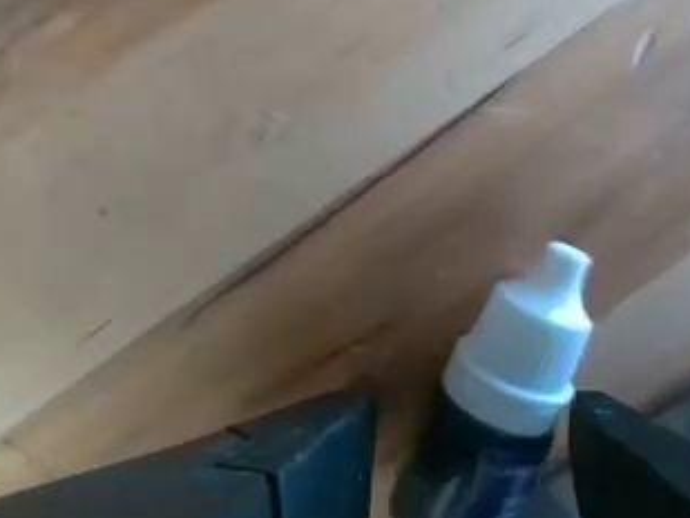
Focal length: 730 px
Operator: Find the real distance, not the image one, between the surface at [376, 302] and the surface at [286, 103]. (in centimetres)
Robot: 3 centimetres
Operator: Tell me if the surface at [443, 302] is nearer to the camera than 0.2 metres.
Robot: Yes
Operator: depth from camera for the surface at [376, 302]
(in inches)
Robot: 4 inches
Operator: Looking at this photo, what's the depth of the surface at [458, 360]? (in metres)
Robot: 0.10 metres
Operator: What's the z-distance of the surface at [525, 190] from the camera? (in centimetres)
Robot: 10 centimetres
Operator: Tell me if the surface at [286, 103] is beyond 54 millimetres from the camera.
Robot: Yes
